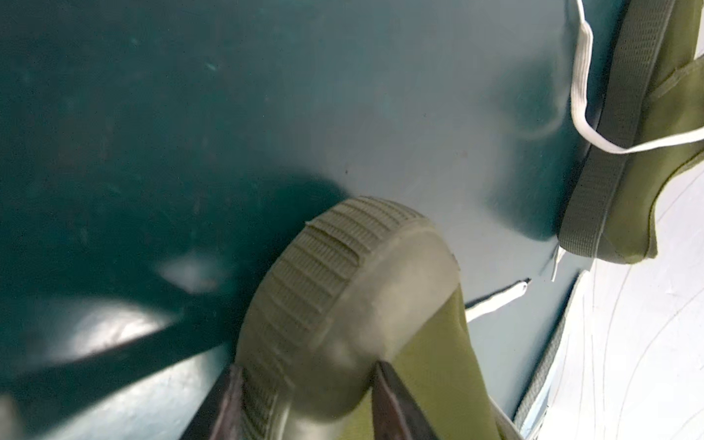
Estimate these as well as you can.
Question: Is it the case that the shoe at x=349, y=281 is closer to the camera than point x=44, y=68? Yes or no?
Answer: no

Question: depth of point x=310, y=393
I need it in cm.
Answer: 8cm

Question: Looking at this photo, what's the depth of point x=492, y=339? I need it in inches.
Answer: 12in

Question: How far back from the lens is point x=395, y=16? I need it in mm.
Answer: 112mm

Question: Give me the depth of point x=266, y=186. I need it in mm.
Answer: 95mm

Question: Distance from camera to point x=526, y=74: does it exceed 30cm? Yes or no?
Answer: no

